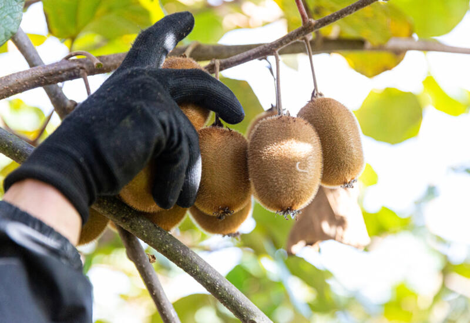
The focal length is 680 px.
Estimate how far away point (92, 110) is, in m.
0.478
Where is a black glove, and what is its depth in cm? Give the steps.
Position in the image: (134, 128)
Opposite edges: (6, 189), (203, 71)
Size in the image = sqrt((203 - 6)^2 + (189 - 71)^2) = 230 px
Actual size: about 16.5 cm
Distance = focal length * actual size / size in the image = 680 * 16.5 / 230 = 48.8 cm
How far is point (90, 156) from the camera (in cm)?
45.8
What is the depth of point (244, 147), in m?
0.605
